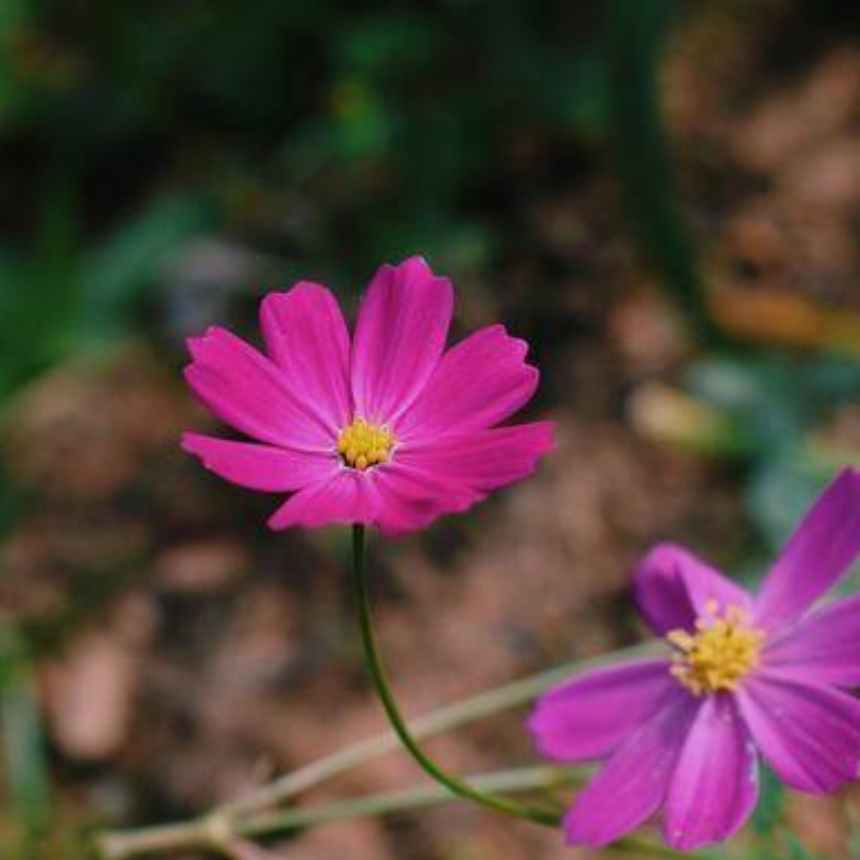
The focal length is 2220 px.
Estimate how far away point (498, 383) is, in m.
0.332
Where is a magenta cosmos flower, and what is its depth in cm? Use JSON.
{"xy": [734, 683], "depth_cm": 34.6}
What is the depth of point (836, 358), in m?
0.593
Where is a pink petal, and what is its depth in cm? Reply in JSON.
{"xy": [854, 636], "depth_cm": 33.9}
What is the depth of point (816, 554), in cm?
34.8
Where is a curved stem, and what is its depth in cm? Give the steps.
Location: (396, 710)
Edges: (354, 525), (545, 825)
Span in the image = √((545 - 354)² + (825 - 525)²) = 356 px
Real span ≈ 5.0 cm
Distance = focal length · real span / span in the image = 2220 · 5.0 / 356 = 31.2 cm
